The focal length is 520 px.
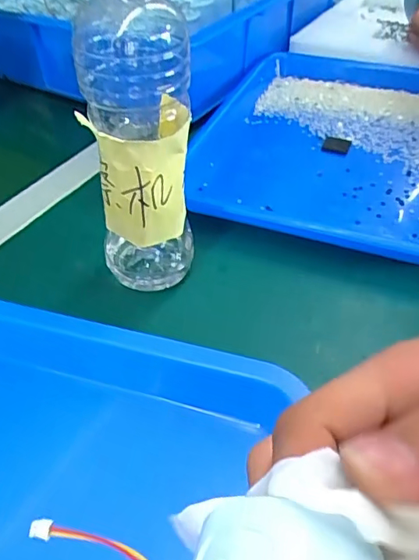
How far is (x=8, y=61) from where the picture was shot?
25.20 inches

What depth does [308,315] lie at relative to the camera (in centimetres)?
37.7

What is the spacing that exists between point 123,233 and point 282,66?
410 mm

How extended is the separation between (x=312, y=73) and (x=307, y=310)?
1.258ft

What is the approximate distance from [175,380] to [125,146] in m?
0.139

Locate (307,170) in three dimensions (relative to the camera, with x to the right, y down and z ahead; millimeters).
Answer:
(93, -104, 502)

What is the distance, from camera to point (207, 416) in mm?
307

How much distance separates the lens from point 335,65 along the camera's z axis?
0.634 metres

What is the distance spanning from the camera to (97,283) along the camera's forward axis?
40.2cm

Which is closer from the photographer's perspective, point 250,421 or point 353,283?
point 250,421

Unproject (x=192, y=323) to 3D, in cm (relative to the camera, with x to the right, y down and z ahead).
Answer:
(-1.3, 3.1, 37.3)

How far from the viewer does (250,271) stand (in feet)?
1.331

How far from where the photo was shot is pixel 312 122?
0.568 m

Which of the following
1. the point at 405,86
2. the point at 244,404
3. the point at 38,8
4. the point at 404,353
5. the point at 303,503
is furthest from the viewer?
the point at 38,8

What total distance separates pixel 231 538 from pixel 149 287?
0.880ft

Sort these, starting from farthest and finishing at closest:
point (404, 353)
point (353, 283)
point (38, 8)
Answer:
1. point (38, 8)
2. point (353, 283)
3. point (404, 353)

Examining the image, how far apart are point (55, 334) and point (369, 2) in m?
0.751

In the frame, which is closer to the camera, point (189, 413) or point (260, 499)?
point (260, 499)

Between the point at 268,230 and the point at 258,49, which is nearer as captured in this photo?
the point at 268,230

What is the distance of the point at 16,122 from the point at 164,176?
1.550ft

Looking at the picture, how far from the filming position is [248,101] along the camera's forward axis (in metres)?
0.601

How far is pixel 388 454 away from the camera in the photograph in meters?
0.136

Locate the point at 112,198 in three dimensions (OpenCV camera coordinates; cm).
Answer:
(-6.2, -5.2, 33.3)
